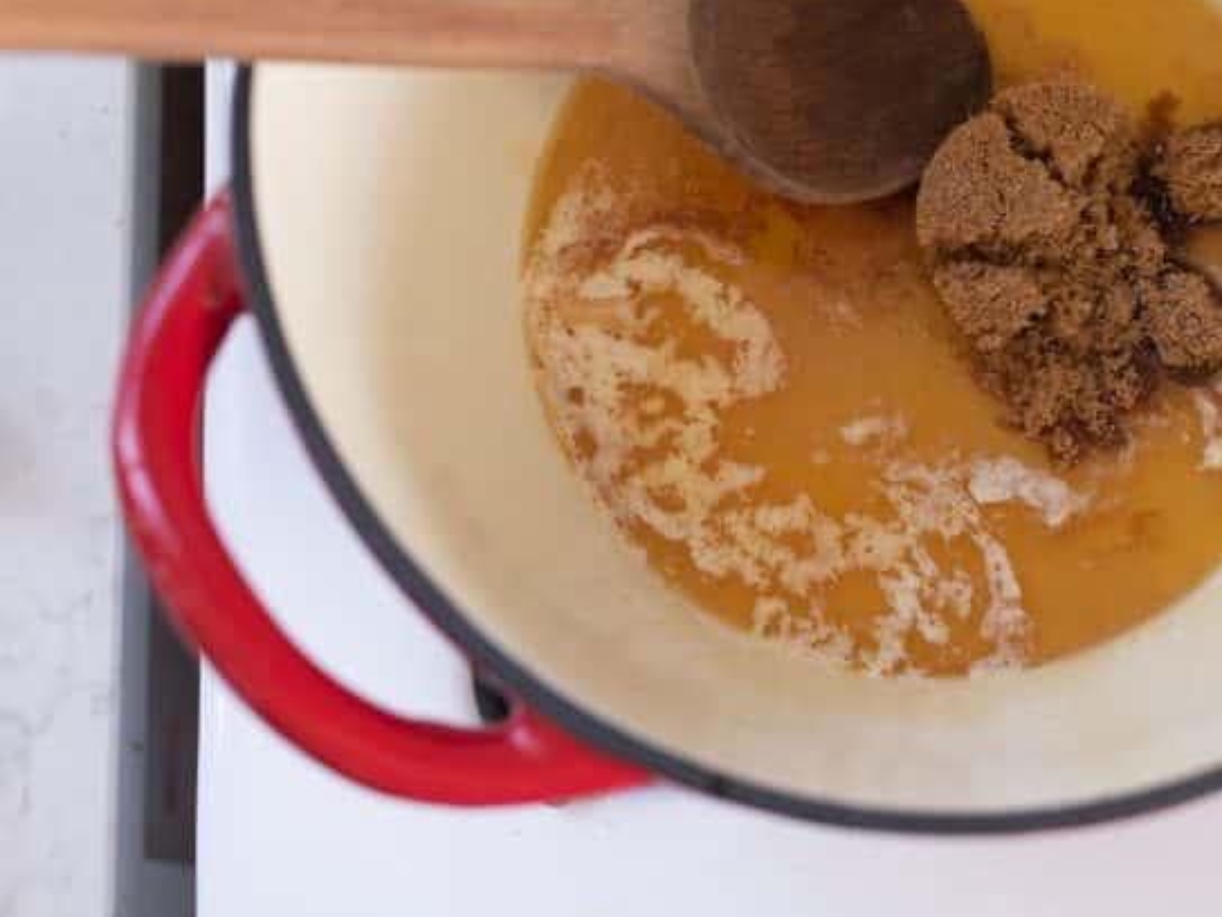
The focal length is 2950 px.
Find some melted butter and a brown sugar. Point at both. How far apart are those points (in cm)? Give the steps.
Melted butter: pixel (859, 356), depth ≈ 72.7 cm
Brown sugar: pixel (1086, 252), depth ≈ 70.7 cm
Difference across the image ≈ 5.9 cm
Depth difference = 72.7 − 70.7 = 2.0 cm
Distance = √(difference across the image² + depth difference²) = √(5.9² + 2.0²) = 6.2 cm
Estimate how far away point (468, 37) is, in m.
0.627
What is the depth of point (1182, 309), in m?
0.711
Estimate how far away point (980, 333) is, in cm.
71.2
